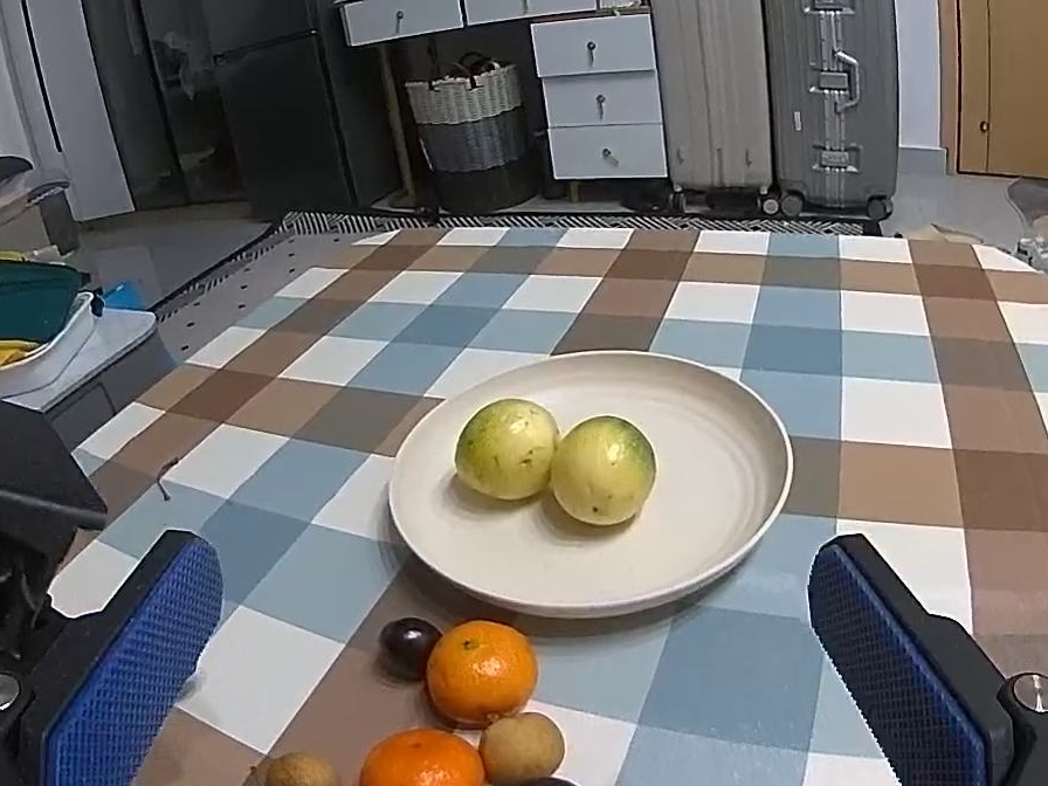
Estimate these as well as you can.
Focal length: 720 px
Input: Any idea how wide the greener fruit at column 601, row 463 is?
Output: 47 millimetres
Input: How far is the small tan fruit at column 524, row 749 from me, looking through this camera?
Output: 212 millimetres
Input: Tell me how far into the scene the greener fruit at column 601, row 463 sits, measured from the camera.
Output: 311 millimetres
